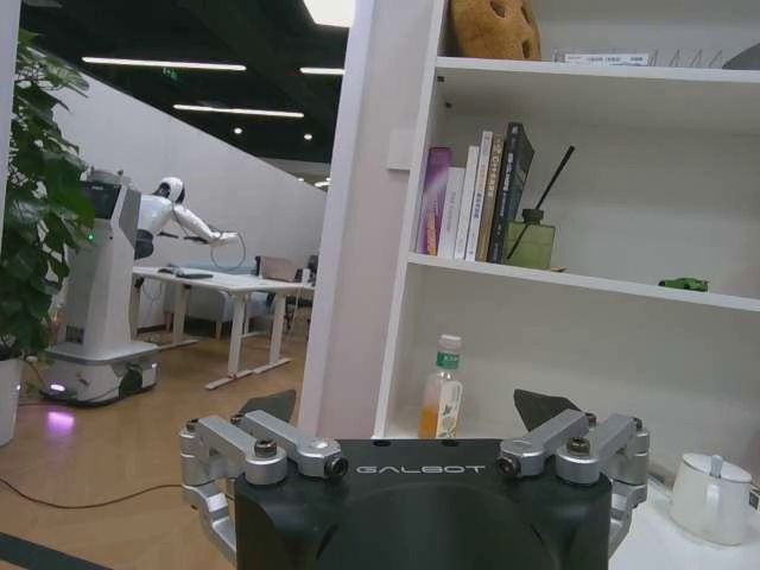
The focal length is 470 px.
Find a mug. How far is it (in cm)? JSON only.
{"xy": [708, 499], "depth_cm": 64.7}
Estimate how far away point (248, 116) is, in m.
6.814
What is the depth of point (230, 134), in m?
6.833
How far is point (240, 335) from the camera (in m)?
3.431
